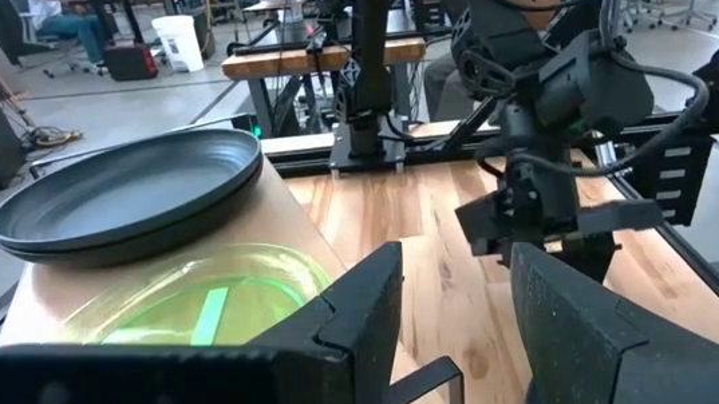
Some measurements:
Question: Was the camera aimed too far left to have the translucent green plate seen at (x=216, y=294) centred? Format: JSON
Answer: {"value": "no"}

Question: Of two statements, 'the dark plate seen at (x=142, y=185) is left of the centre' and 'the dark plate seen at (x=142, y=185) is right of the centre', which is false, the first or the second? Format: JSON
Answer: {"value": "the second"}

